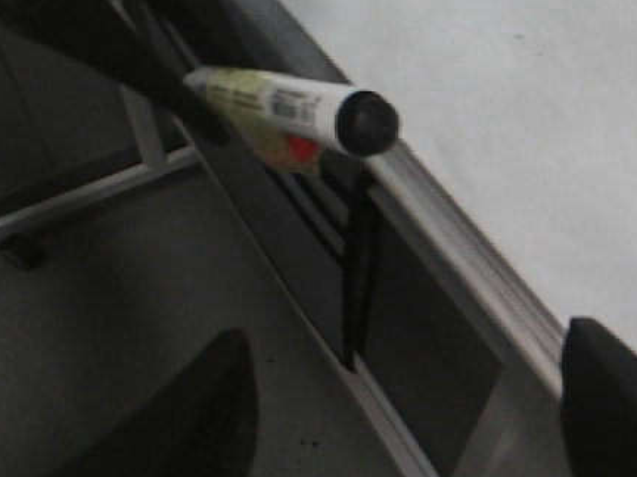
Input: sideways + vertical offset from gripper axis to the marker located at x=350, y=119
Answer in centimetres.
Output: Go 1.4 centimetres to the left and 2.7 centimetres up.
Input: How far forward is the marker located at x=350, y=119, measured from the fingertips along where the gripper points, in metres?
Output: Approx. 0.057 metres.
